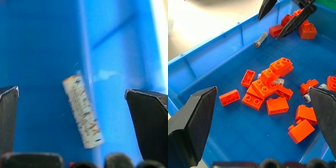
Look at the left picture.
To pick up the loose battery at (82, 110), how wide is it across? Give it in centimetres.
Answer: 1.3 cm.
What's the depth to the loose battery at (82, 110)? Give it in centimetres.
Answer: 15.1 cm.
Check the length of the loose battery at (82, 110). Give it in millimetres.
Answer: 50 mm.
